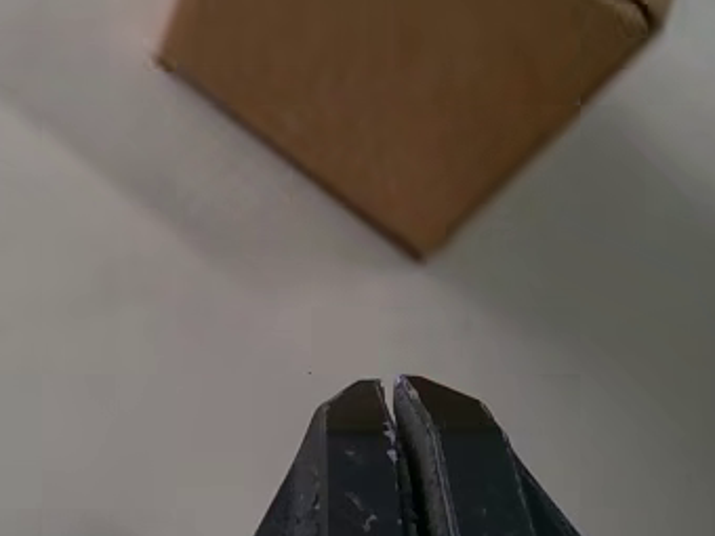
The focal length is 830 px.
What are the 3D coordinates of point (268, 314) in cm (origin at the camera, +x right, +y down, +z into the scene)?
(-1.5, 0.8, 13.5)

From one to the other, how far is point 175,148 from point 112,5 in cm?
3.1

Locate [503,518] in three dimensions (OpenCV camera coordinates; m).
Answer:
(0.012, 0.020, 0.065)

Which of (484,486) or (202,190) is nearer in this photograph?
(484,486)

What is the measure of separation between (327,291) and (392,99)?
3.4 centimetres

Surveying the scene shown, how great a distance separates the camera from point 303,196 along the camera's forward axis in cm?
15.2

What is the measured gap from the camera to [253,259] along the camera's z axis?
0.14m

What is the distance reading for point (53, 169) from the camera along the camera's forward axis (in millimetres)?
129

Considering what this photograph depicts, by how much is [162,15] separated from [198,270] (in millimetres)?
54

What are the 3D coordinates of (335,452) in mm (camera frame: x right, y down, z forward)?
(-2, 17, 73)

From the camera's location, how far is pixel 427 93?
137 mm

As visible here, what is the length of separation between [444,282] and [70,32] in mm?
80

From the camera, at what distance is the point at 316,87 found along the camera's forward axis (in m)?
0.14

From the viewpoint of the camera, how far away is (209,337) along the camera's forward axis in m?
0.13

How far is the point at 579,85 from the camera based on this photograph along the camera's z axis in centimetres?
12.8

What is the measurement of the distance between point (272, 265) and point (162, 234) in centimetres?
1.9

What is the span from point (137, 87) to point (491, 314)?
3.00 inches

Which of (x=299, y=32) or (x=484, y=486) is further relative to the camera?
(x=299, y=32)

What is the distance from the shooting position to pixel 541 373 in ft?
0.51

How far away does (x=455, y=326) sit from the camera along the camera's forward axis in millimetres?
150
